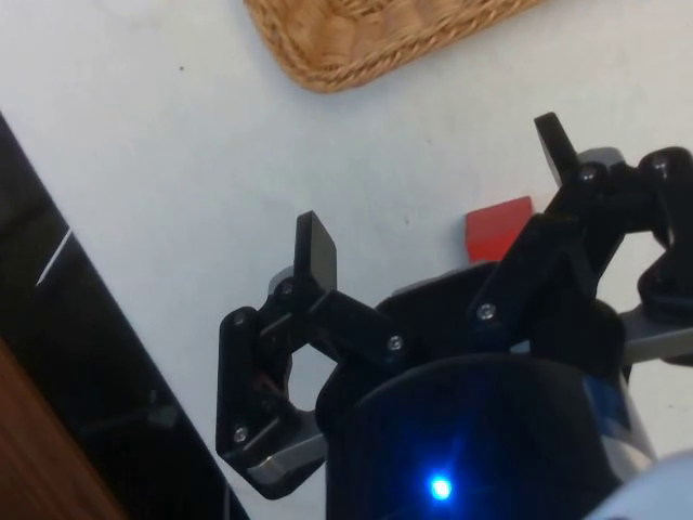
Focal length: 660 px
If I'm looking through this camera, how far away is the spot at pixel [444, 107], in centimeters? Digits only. 47.0
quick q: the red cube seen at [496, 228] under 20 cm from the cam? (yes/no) no
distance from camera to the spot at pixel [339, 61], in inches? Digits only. 16.1
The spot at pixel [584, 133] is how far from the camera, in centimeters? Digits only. 46.2
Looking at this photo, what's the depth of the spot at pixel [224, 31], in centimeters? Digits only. 46.9
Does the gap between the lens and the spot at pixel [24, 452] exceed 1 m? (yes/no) no
